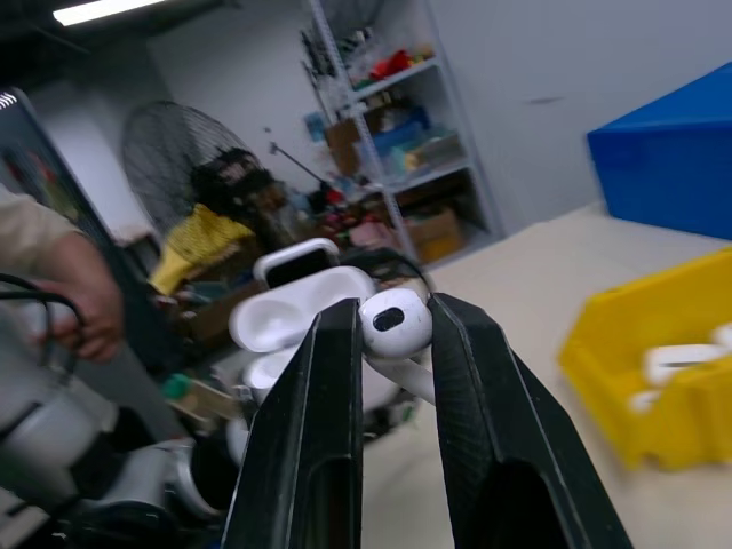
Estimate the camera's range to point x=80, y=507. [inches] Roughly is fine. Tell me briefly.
About 11 in.
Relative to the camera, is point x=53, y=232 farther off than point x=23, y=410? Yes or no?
yes
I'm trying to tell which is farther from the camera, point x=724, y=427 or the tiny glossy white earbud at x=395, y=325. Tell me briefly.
Point x=724, y=427 sits farther back.
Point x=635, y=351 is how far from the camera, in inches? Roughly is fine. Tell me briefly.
15 in, roughly.
